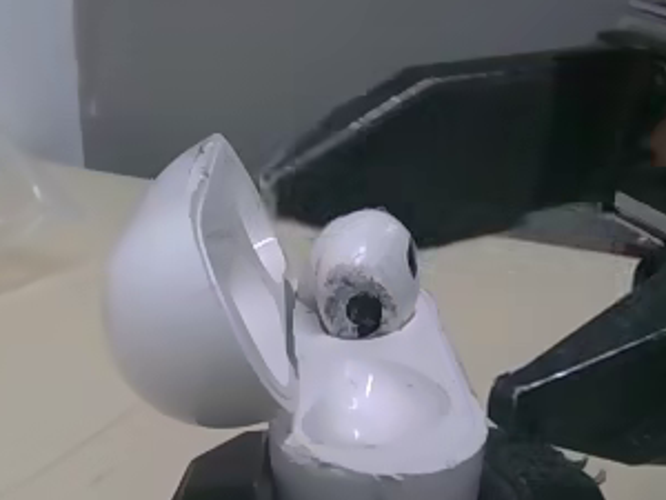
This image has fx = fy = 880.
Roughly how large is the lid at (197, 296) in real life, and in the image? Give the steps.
True size ≈ 2.8 cm
Endpoints: (193, 148), (202, 423)
Size in the image = √((202 - 193)² + (423 - 148)²) = 275 px
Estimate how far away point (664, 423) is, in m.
0.091
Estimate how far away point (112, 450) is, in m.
0.353
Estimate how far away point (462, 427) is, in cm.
7.9
